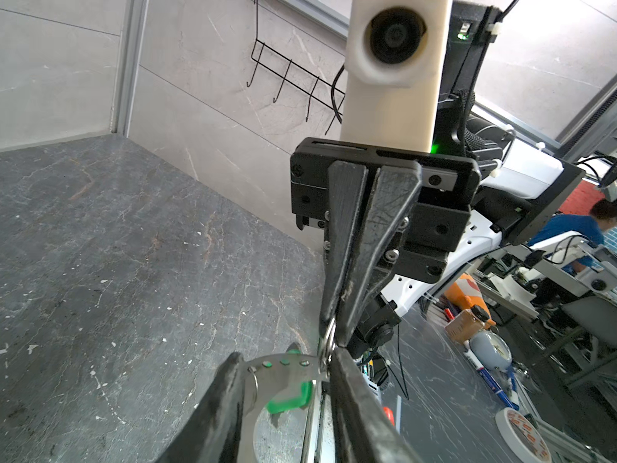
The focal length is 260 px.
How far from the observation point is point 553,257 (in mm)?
716

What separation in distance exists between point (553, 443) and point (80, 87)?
1.316 metres

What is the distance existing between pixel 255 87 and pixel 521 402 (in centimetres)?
98.0

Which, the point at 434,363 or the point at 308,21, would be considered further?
the point at 434,363

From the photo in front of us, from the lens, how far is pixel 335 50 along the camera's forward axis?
1.913ft

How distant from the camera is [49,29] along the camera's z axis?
0.450 metres

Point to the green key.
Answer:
(289, 400)

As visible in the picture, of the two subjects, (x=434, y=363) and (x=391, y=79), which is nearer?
(x=391, y=79)

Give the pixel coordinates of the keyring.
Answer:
(327,345)

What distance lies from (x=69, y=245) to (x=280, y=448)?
0.426 meters

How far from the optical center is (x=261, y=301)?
1.676 ft

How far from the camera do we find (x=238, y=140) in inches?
27.96

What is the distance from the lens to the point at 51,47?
18.42 inches

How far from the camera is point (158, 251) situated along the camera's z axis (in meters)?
0.469

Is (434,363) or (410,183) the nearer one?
(410,183)

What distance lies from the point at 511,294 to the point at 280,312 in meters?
1.092

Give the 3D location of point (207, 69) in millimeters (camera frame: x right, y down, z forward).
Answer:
(-266, -396, 641)

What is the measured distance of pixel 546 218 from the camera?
393 millimetres

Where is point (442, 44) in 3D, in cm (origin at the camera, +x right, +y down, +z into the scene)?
(5.2, -6.8, 10.2)
